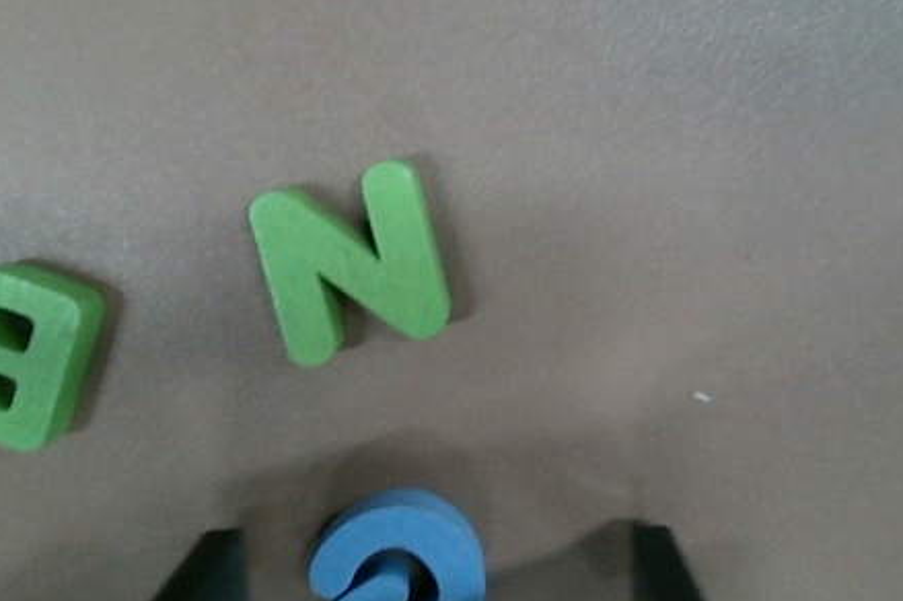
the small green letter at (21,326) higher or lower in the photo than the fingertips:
higher
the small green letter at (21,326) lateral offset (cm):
left 8
